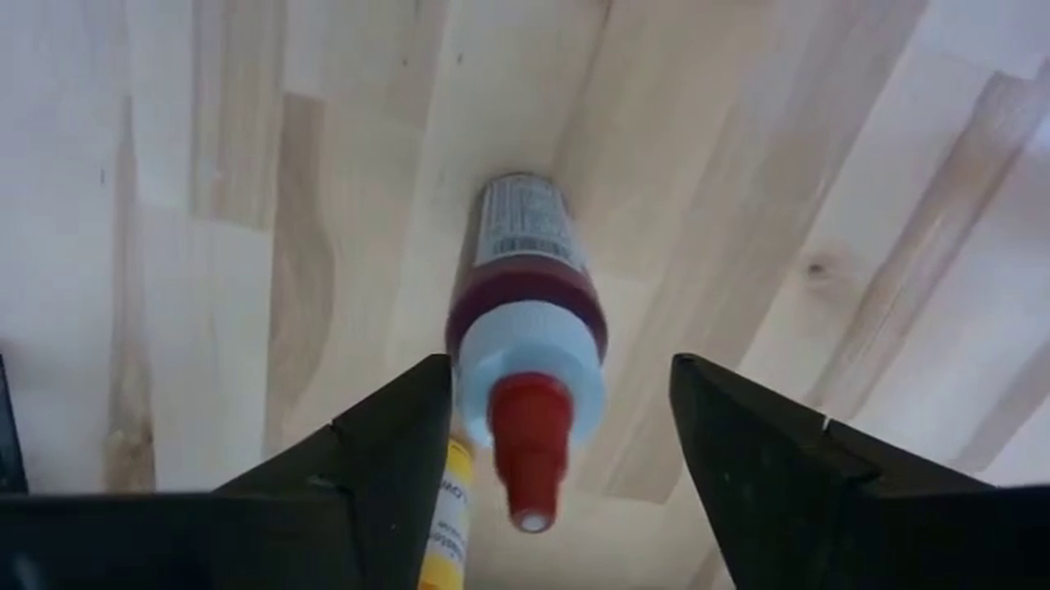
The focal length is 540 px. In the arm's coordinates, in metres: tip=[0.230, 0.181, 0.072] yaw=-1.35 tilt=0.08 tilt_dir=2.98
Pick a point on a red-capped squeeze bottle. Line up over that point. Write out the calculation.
Red-capped squeeze bottle: pixel (527, 333)
Where the gripper would land: (574, 387)
Offset right in the image ~ -0.009 m
Offset up in the image ~ 0.019 m
Image right, in the arm's axes = (cos(yaw), sin(yaw)) = (cos(-1.35), sin(-1.35)) = (0.219, -0.976)
Image up, in the arm's axes = (-sin(yaw), cos(yaw)) = (0.976, 0.219)
Move = offset right * image right + offset up * image up = -0.009 * (0.219, -0.976) + 0.019 * (0.976, 0.219) = (0.017, 0.013) m
Goal = tip + move = (0.230, 0.181) + (0.017, 0.013) = (0.247, 0.194) m
Distance to move = sqrt(0.017**2 + 0.013**2) = 0.021 m
Lined up before moving (within 0.02 m)? 0.021 >= 0.02, so no
